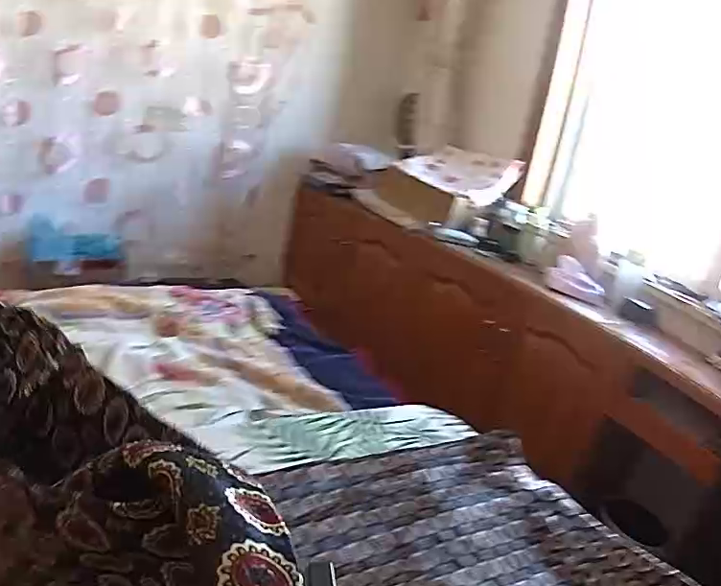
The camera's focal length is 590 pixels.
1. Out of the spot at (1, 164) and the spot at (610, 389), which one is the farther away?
spot at (1, 164)
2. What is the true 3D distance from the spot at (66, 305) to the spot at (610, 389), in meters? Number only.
1.27
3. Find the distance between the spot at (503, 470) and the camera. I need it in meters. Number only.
0.45
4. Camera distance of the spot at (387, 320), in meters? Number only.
1.95
